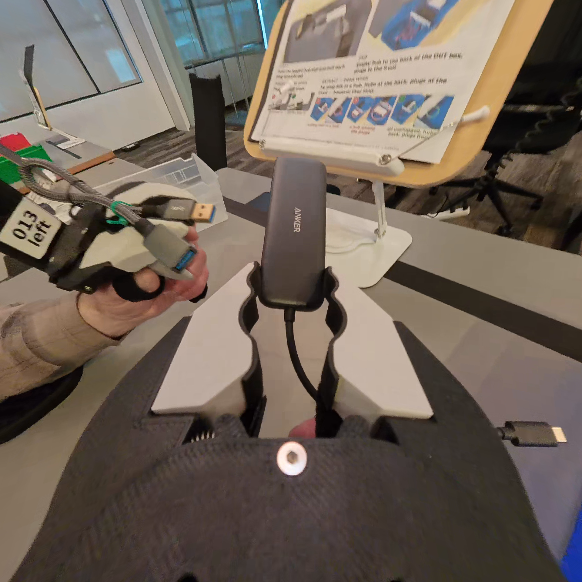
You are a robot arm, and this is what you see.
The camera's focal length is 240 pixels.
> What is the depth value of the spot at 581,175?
1796 mm
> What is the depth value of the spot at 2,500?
261 mm
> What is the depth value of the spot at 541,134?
1149 mm
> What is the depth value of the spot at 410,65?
262 mm
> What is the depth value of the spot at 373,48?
286 mm
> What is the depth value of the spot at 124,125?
4180 mm
